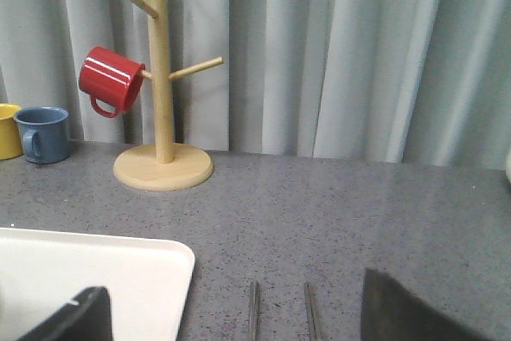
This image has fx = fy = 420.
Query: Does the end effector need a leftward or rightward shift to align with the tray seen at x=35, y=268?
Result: Left
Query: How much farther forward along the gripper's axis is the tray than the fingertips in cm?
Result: 28.6 cm
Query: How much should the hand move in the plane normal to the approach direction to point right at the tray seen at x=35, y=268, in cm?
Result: 20.6 cm to the left; 15.1 cm down
